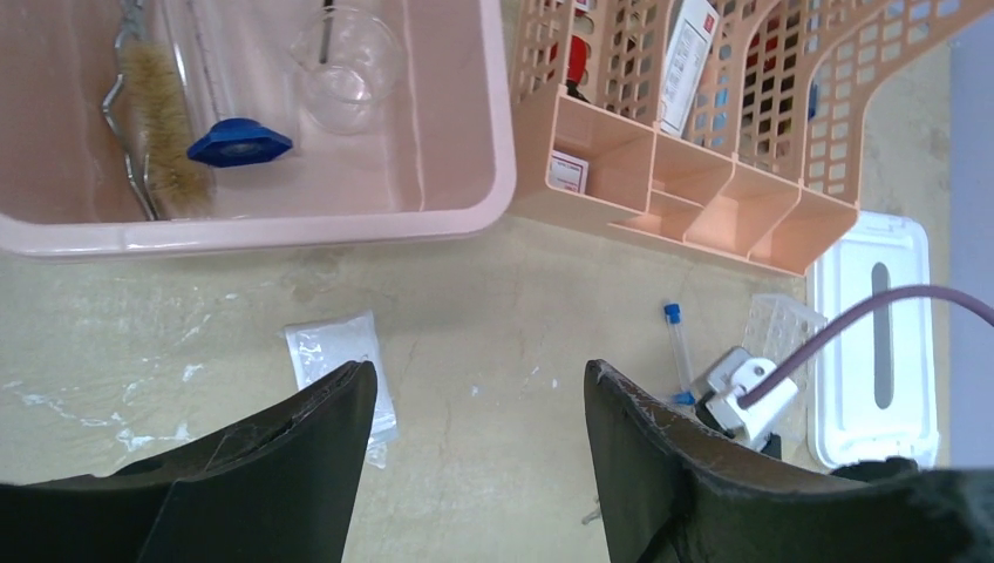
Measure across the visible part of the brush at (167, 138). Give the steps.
Physical size: about 9.8 cm
Opposite edges: (148, 43), (183, 211)
Size in the image = sqrt((183 - 148)^2 + (211 - 43)^2) = 172 px
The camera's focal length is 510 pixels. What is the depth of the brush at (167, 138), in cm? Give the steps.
Distance = focal length * physical size / size in the image = 510 * 9.8 / 172 = 29.1 cm
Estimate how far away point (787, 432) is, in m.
0.536
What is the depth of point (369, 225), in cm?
21.6
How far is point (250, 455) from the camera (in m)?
0.077
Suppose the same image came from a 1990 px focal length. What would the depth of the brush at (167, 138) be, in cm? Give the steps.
Distance = focal length * physical size / size in the image = 1990 * 9.8 / 172 = 113.4 cm
